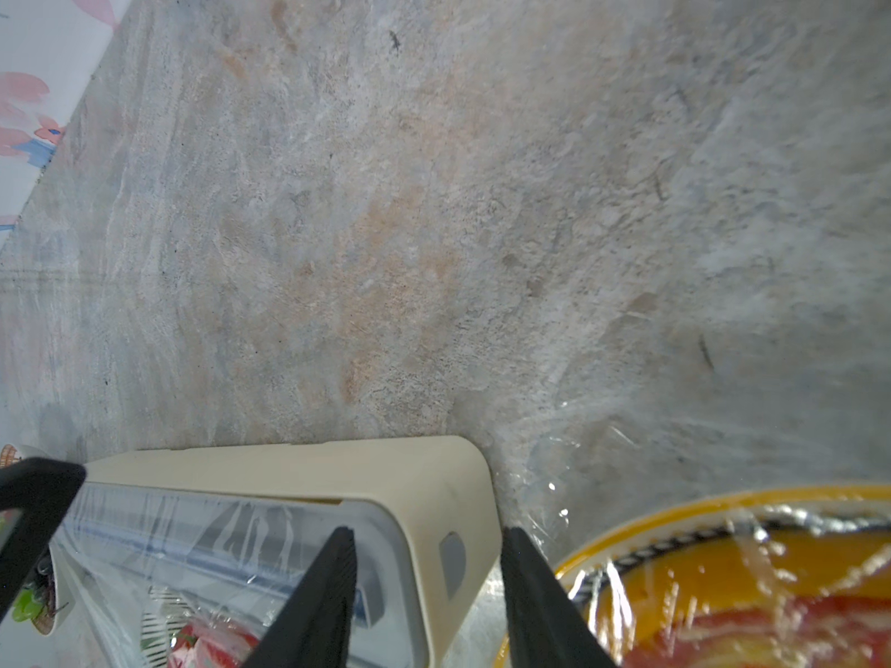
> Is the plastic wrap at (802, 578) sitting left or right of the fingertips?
Right
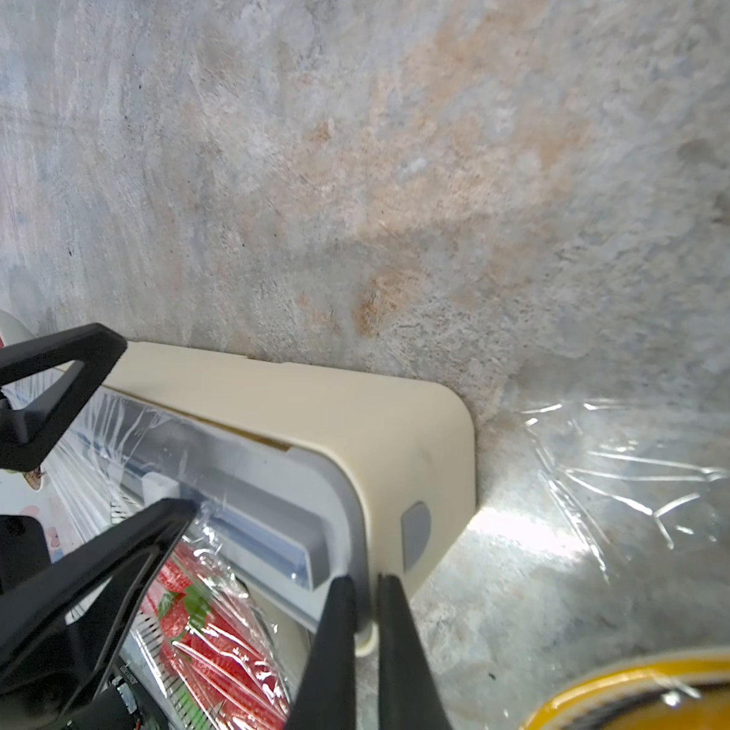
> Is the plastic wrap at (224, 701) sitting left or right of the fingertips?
Left
